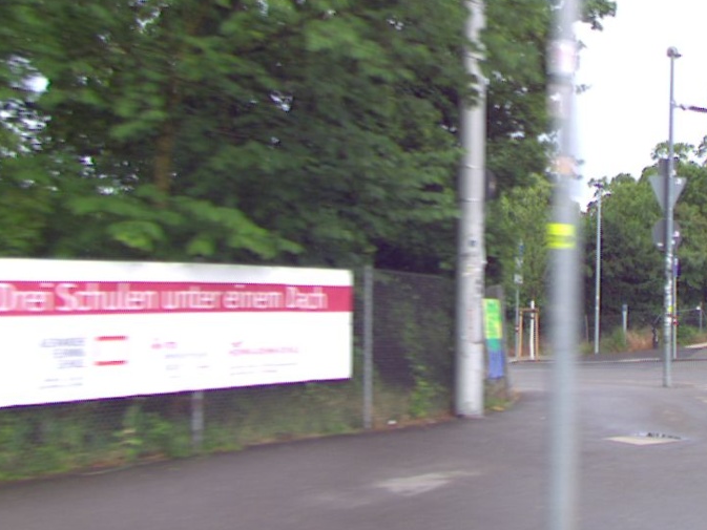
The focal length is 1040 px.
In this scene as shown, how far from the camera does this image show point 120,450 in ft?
27.1

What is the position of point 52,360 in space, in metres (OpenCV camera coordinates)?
(-2.18, 0.67, 7.81)

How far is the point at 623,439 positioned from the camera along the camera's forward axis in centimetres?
994

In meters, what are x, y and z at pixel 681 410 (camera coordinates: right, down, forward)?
(3.99, 1.70, 12.37)

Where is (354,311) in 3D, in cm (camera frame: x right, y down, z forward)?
(4, 61, 1419)

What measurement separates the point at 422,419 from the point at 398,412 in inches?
10.4

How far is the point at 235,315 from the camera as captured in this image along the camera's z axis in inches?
355

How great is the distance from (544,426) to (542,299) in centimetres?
3135

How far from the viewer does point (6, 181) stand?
914cm

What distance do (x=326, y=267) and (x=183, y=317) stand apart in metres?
1.71

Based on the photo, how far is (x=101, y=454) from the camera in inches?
321

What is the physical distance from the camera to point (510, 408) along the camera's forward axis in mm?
12427

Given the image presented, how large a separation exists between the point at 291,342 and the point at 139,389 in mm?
1657

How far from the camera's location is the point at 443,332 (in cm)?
1262

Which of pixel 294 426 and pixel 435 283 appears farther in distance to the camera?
pixel 435 283

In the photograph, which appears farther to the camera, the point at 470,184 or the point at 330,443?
the point at 470,184

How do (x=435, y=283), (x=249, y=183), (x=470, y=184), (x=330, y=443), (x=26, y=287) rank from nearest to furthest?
(x=26, y=287) → (x=330, y=443) → (x=249, y=183) → (x=470, y=184) → (x=435, y=283)

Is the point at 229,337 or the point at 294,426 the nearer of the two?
the point at 229,337

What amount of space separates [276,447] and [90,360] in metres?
1.70

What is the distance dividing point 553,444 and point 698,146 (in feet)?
201

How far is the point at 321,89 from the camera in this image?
30.7 feet

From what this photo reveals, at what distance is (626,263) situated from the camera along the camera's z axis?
124 ft

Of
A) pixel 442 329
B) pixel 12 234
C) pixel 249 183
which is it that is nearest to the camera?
pixel 12 234
